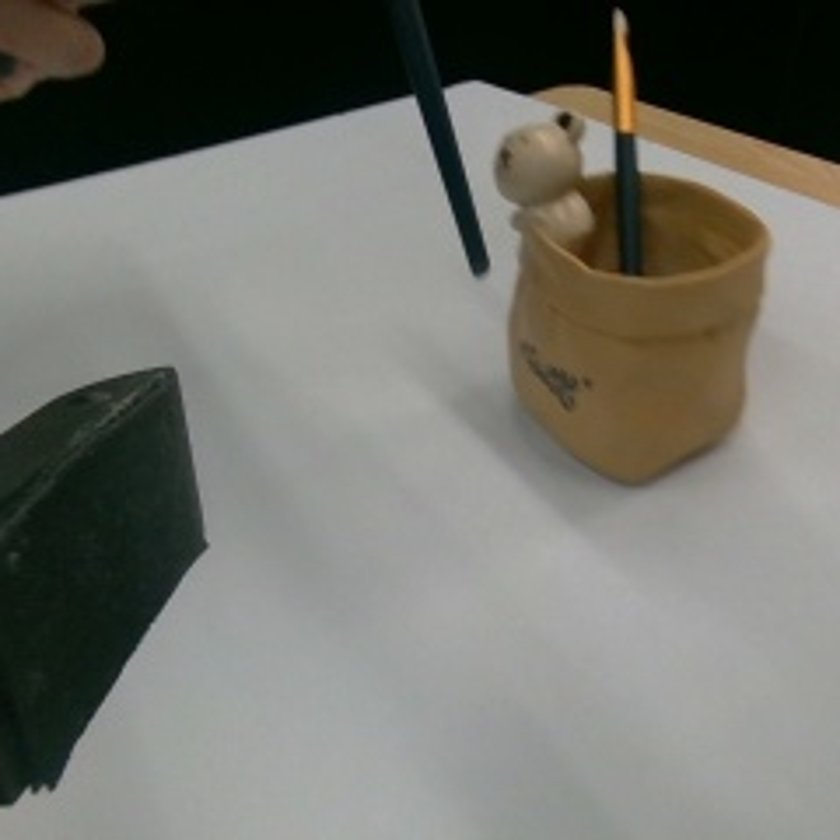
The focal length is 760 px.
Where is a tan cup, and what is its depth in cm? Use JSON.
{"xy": [628, 344], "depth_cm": 21.6}
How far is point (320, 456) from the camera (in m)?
0.269
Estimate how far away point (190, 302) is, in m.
0.358
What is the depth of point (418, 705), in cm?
19.4
